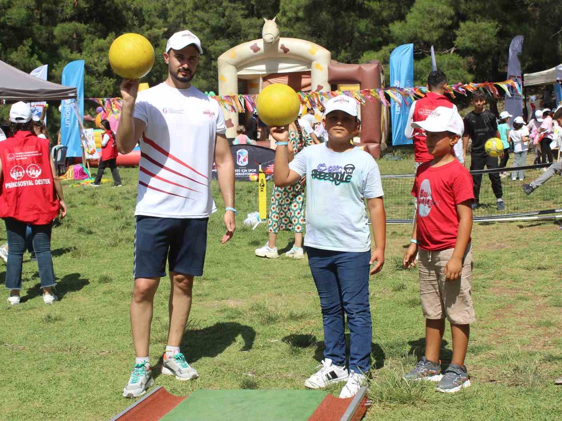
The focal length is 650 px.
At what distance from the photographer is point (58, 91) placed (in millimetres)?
13988

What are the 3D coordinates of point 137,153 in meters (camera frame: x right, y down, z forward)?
(-5.01, -2.01, 22.75)

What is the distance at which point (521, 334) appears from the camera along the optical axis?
521 centimetres

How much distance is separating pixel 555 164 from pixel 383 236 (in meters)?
6.98

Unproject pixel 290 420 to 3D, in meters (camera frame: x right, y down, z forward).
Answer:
(0.05, 1.14, 3.54)

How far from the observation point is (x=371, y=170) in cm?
425

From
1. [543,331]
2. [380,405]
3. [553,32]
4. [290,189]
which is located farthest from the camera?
[553,32]

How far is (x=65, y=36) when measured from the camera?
3449 cm

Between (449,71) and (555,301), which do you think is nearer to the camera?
(555,301)

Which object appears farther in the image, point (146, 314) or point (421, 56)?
point (421, 56)

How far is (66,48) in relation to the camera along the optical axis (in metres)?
34.8

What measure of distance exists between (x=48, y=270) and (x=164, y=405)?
11.2 feet

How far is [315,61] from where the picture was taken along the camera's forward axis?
83.6 ft

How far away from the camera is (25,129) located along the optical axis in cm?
686

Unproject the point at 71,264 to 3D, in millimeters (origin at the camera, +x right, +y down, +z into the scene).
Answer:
(-2885, 739, 8982)

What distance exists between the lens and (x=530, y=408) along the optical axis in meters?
3.76

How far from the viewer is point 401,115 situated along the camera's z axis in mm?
25161

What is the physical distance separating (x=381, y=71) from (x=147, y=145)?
2254 cm

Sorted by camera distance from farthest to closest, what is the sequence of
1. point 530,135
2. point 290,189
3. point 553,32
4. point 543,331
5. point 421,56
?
point 421,56 → point 553,32 → point 530,135 → point 290,189 → point 543,331

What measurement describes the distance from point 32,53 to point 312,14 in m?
15.7

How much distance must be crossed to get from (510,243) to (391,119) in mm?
16736

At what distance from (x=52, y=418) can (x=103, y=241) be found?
6.52 m
